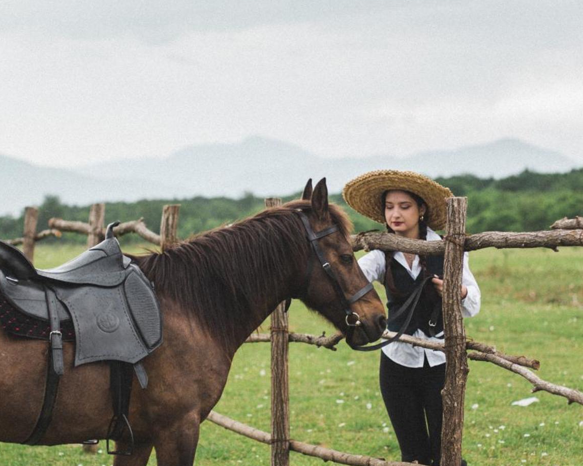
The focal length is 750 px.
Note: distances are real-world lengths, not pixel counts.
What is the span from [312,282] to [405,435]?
118cm

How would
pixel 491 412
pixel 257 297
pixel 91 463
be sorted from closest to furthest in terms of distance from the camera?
pixel 257 297 → pixel 91 463 → pixel 491 412

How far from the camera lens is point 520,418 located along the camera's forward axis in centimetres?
790

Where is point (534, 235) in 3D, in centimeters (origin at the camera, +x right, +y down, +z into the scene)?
(118, 1, 369)

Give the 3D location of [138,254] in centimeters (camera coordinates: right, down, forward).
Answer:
(-88, 13, 433)

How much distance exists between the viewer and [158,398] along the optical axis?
12.4 ft

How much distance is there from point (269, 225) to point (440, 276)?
108cm

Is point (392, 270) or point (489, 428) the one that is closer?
point (392, 270)

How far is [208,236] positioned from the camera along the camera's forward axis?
4160 mm

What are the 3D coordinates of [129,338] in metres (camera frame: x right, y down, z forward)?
(-0.80, 0.52, 3.68)

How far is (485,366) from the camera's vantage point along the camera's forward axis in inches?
422

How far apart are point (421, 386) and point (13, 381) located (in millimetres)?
2302

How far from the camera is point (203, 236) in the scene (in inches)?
165

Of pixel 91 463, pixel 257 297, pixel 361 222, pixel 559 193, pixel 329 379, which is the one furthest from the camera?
pixel 559 193

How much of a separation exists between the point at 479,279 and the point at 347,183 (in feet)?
58.4

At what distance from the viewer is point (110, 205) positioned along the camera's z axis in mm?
31763

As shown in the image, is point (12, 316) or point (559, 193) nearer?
point (12, 316)

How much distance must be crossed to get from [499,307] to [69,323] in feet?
46.0

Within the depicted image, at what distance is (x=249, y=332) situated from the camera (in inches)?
165

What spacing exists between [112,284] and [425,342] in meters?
1.72

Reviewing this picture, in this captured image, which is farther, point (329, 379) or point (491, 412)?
point (329, 379)

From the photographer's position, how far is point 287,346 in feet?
16.7

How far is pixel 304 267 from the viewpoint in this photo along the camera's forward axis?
13.6 ft
